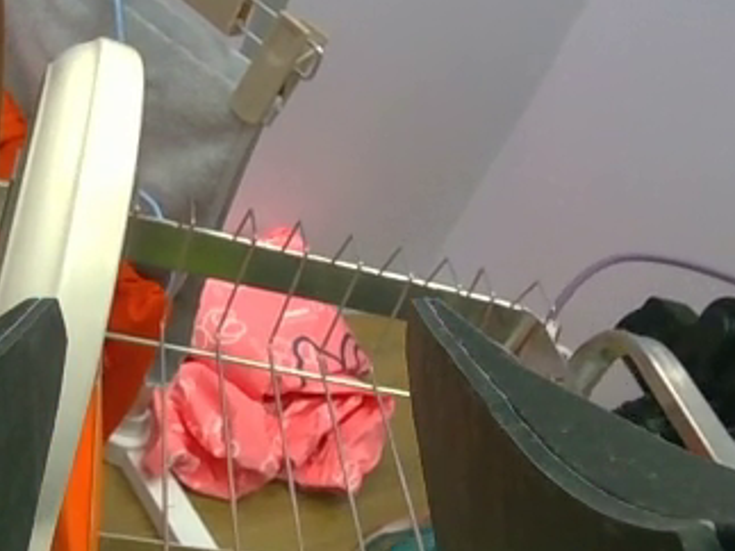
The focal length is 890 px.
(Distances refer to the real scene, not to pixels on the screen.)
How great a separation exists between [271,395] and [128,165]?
2.180ft

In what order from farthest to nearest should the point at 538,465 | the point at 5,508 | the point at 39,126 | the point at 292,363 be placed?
the point at 292,363, the point at 39,126, the point at 5,508, the point at 538,465

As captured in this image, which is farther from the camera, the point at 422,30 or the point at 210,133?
the point at 422,30

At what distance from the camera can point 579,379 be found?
1.636 ft

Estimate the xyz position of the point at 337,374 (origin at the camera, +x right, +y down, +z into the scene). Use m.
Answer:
(-0.032, 0.100, 0.923)

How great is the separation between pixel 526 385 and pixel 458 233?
1.085m

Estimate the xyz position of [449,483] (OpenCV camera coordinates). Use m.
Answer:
(0.011, 0.027, 0.122)

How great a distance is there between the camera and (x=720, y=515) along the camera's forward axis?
0.218 feet

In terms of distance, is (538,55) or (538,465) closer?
(538,465)

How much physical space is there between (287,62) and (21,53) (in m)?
0.217

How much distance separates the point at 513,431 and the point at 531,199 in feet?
3.353

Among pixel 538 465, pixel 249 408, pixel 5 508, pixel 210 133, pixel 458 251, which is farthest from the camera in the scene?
pixel 458 251

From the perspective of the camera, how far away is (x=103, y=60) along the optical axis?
25.0cm

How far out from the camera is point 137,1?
46.7 centimetres

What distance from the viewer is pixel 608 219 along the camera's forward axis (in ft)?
3.316

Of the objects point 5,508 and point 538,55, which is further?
point 538,55

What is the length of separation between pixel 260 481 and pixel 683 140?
1.786ft

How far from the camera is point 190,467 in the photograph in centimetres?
78.7

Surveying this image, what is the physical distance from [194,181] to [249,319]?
426 millimetres

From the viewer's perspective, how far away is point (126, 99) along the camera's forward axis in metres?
0.243

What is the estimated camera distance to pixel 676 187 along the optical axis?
94.6 centimetres

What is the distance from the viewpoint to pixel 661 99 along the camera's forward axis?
953 mm

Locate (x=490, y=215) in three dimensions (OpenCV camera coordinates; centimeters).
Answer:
(15.2, -7.7, 114.3)
